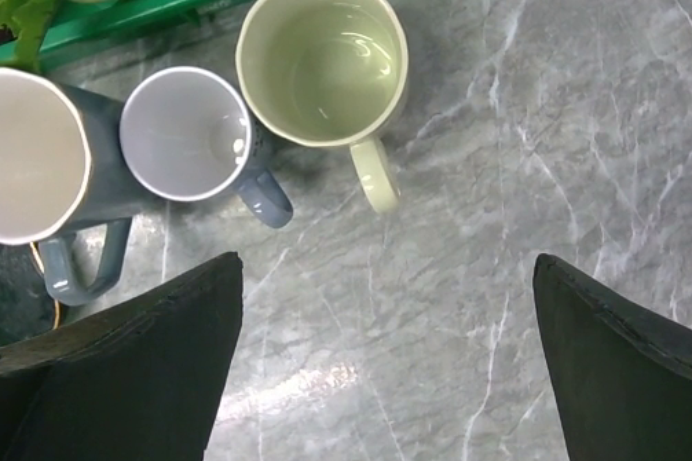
<question>Putting the handle at pixel [370, 156] into the spot the large grey mug at pixel [43, 175] currently occupies means moving it which way in the image, right or left?</question>
<answer>left</answer>
<question>If the image gets a direction arrow showing which way the large grey mug at pixel [43, 175] must move to reach the gripper, does it point right or left?</question>
<answer>right</answer>
